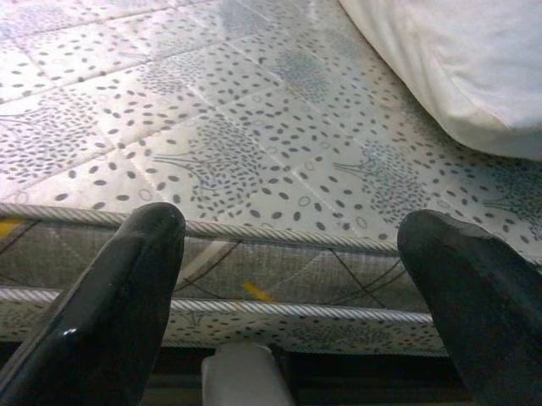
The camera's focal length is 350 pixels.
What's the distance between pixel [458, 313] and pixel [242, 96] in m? 0.316
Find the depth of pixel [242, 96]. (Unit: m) 0.353
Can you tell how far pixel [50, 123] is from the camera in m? 0.288
